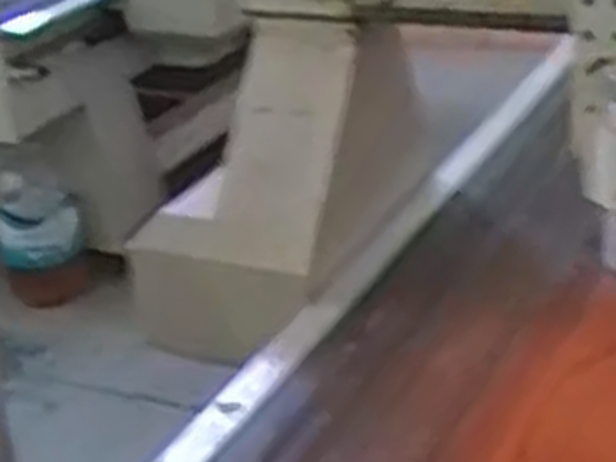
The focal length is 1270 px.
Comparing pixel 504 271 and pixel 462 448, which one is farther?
pixel 504 271

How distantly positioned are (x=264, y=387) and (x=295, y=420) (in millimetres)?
79

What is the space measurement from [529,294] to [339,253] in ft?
0.90

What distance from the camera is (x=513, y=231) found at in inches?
65.04

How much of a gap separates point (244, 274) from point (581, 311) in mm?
450

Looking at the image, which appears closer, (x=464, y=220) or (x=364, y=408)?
(x=364, y=408)

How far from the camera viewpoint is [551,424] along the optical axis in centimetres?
124.6

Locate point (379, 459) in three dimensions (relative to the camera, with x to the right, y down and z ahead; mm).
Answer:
(71, 223, 1254)

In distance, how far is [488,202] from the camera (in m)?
1.72

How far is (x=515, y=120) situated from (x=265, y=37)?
0.54 m

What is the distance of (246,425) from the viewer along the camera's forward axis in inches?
52.72

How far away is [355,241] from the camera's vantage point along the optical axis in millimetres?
1702

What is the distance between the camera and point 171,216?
1.67m

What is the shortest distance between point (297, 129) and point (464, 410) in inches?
18.40

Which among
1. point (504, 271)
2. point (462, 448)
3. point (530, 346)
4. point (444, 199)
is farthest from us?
point (444, 199)

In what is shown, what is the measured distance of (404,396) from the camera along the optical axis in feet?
4.46

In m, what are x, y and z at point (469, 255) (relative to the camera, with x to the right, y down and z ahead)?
(0.206, 0.031, 1.620)

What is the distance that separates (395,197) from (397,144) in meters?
0.09

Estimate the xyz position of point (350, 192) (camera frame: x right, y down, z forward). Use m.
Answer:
(0.055, -0.051, 1.664)

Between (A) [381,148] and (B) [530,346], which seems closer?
(B) [530,346]

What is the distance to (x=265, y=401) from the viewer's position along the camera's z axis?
4.496 ft

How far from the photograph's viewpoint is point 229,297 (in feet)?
5.49

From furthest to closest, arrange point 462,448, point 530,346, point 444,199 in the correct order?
1. point 444,199
2. point 530,346
3. point 462,448
